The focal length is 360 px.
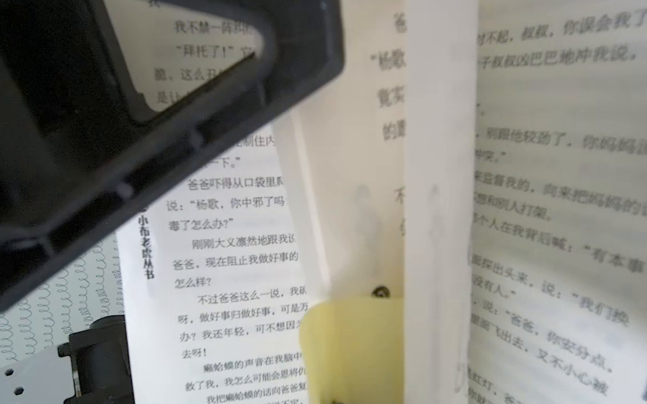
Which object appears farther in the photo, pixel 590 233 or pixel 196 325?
pixel 196 325

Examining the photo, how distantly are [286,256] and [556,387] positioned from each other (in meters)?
0.115

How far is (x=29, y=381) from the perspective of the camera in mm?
295

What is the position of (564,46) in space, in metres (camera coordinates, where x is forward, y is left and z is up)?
(0.110, -0.072, 0.043)

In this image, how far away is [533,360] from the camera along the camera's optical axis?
126 millimetres

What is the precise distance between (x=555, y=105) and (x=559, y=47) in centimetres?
1.6

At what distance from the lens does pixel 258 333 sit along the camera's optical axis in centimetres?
17.1

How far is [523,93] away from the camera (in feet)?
0.395

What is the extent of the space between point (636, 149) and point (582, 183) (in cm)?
1.5

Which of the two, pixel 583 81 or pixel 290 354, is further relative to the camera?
pixel 290 354

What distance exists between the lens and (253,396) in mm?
173

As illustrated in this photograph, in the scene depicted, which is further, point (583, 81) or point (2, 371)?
point (2, 371)

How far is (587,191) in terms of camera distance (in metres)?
0.108

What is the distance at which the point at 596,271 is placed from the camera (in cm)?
10.8

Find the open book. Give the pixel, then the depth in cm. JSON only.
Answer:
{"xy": [587, 185], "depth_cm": 10.8}

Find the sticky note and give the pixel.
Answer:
[359, 349]

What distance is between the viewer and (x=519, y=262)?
0.126 m

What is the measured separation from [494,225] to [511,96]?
43 mm

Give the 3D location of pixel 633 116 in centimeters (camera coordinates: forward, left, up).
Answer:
(9.8, -8.4, 2.1)
